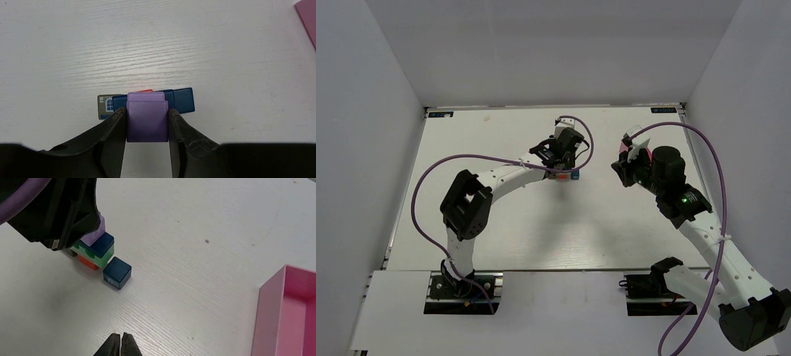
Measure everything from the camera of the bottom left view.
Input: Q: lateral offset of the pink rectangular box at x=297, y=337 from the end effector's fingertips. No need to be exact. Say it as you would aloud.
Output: Right: twenty-four centimetres.
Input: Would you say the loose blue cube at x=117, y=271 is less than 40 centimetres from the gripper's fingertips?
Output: Yes.
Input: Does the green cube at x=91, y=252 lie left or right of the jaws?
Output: Left.
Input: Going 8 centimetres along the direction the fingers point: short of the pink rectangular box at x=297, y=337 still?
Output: Yes.
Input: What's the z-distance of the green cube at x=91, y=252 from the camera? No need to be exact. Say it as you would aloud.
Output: Thirty-seven centimetres.
